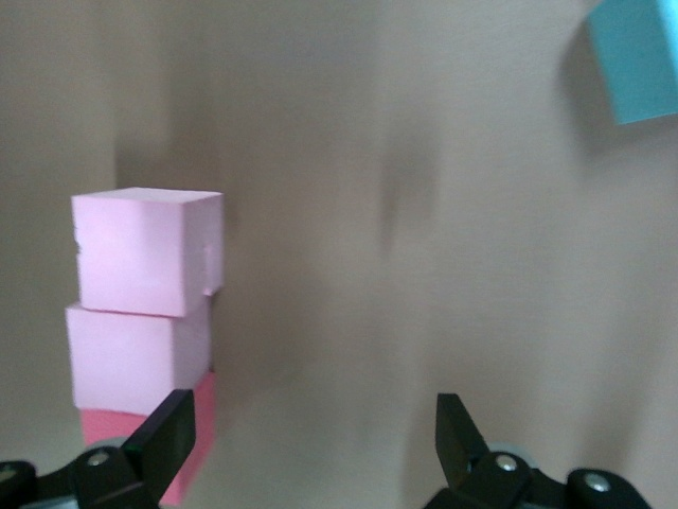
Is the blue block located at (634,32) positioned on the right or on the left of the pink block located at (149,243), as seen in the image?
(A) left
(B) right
B

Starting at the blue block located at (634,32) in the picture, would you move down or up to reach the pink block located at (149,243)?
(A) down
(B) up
A

